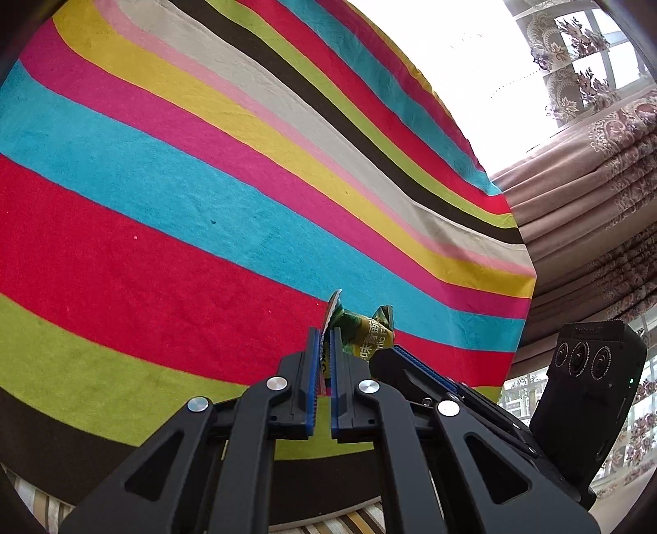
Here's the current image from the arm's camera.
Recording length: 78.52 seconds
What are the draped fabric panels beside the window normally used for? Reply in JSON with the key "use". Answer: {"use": "covering the window to block light and give privacy"}
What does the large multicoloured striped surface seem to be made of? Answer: Woven fabric
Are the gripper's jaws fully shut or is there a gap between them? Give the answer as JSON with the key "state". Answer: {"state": "slightly open, with a gap between the jaws"}
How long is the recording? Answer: The recording is 78.52 seconds long.
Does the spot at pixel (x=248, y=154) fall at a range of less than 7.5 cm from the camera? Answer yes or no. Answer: No.
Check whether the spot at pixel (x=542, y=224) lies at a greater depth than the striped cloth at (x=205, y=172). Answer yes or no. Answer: Yes.
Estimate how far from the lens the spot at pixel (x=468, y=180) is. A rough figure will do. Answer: 51 cm, roughly.
